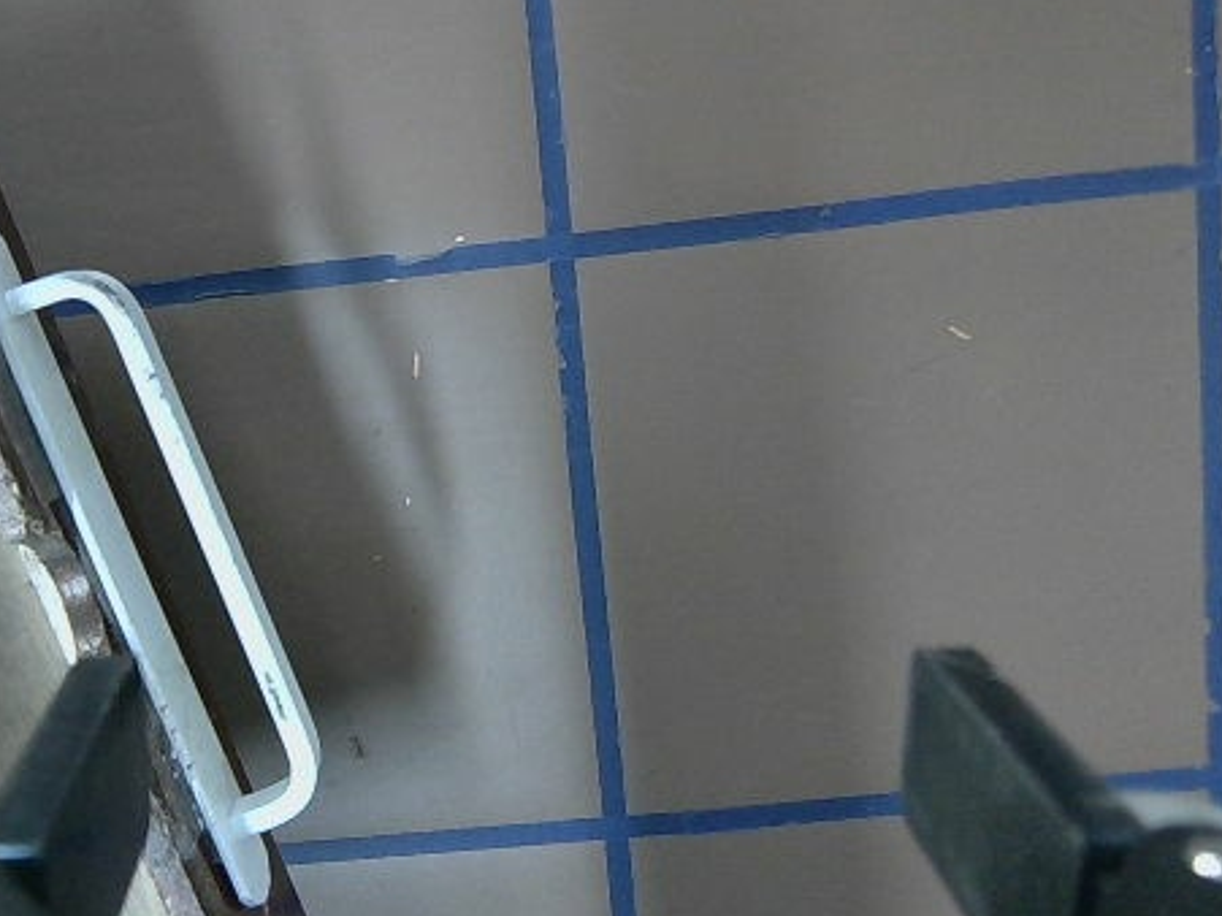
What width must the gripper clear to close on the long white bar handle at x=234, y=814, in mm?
37 mm.
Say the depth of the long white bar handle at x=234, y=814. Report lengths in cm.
36.0 cm.
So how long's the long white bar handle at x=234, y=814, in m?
0.168 m.
